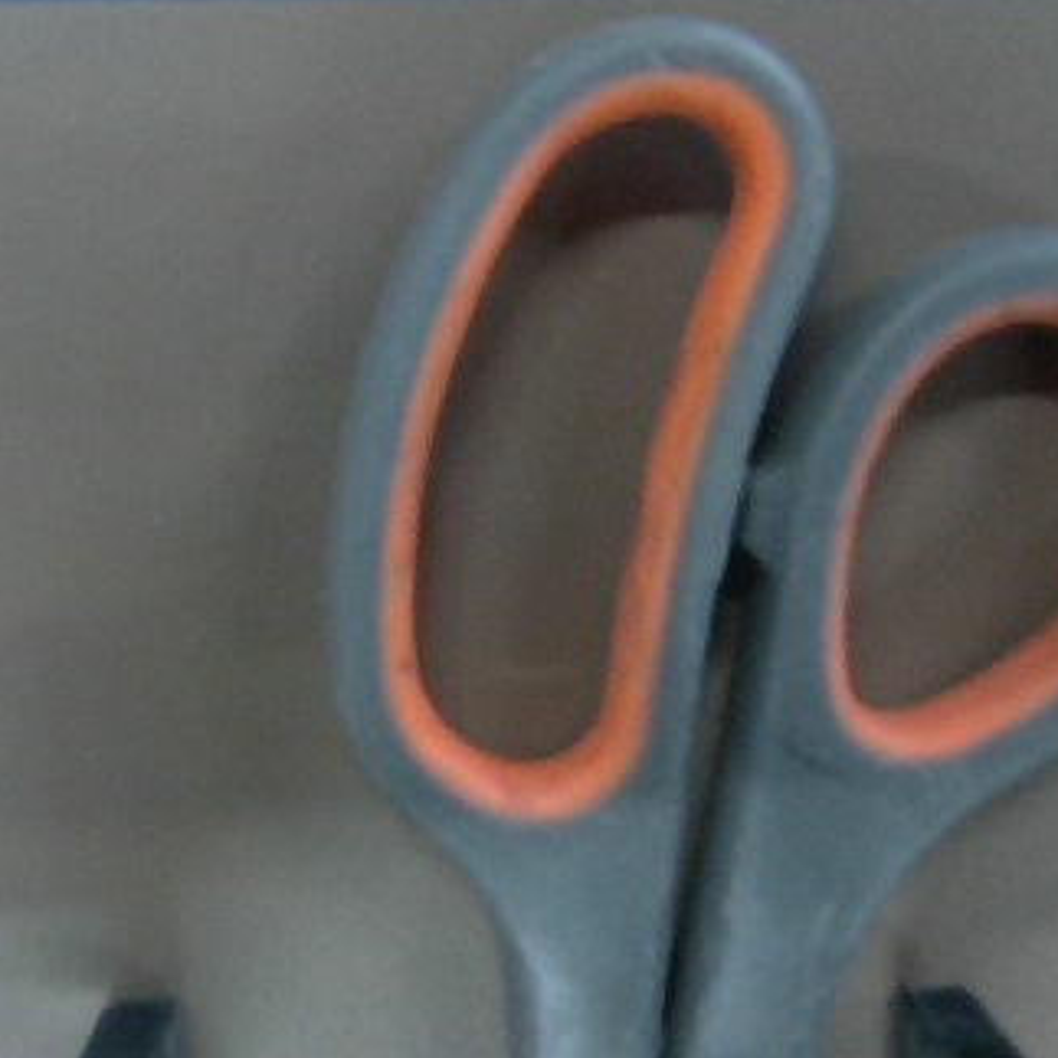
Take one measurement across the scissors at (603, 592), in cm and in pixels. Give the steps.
Real size ~ 6.5 cm
Edge pixels: (348, 406), (938, 837)
Size in pixels = sqrt((938 - 348)**2 + (837 - 406)**2) = 731 px
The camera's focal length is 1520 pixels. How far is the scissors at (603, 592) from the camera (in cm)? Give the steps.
Depth = focal length * real size / size in pixels = 1520 * 6.5 / 731 = 13.5 cm
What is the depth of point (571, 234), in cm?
13.8
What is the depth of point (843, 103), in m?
0.137
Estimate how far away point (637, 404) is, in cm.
14.0
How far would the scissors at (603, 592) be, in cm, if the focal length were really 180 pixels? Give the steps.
Depth = focal length * real size / size in pixels = 180 * 6.5 / 731 = 1.6 cm
